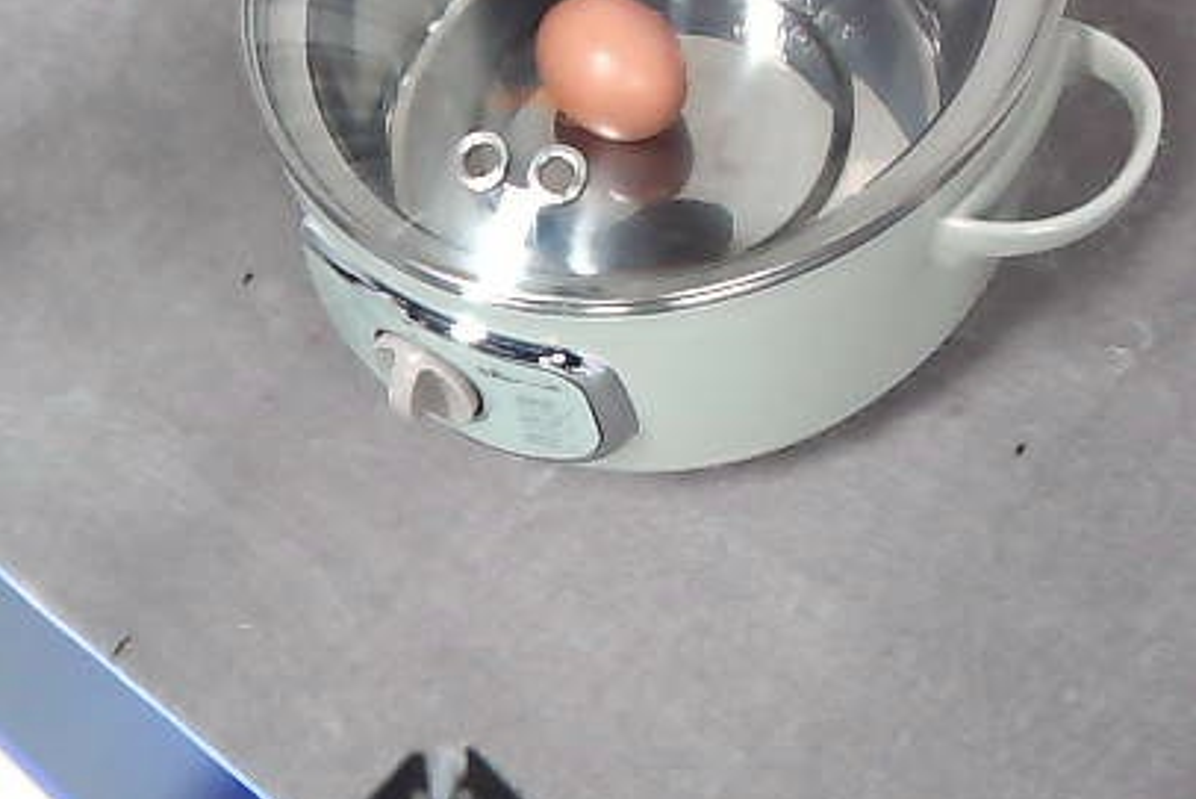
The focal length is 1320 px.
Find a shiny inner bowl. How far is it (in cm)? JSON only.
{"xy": [870, 10], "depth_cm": 45.5}
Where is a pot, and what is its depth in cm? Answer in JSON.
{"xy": [687, 299], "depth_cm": 35.2}
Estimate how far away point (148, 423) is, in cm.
52.8
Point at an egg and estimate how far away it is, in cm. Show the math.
Location: (614, 75)
Edges: (540, 66), (684, 66)
Apparent size = 684 - 540 = 144 px
Actual size: about 4.8 cm
Distance from the camera = focal length * actual size / apparent size = 1320 * 4.8 / 144 = 44.0 cm
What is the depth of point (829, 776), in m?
0.43
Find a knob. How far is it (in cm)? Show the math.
Location: (425, 384)
Edges: (377, 360), (473, 418)
Apparent size = sqrt((473 - 377)^2 + (418 - 360)^2) = 112 px
Actual size: about 3.5 cm
Distance from the camera = focal length * actual size / apparent size = 1320 * 3.5 / 112 = 41.2 cm
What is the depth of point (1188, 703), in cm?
41.4
